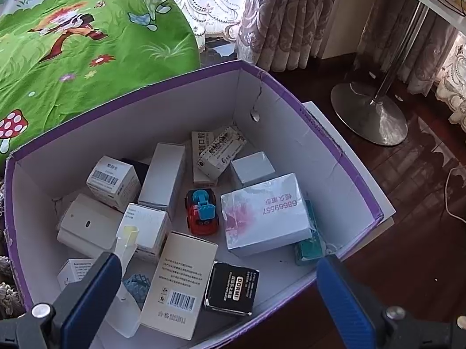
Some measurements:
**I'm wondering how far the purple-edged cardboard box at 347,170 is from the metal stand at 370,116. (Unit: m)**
1.097 meters.

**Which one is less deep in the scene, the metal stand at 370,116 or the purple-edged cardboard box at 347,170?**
The purple-edged cardboard box.

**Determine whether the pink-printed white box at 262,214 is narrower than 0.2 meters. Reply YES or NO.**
YES.

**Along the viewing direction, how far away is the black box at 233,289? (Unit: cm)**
20.4 centimeters.

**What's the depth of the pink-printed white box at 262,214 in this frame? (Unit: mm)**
276 millimeters.

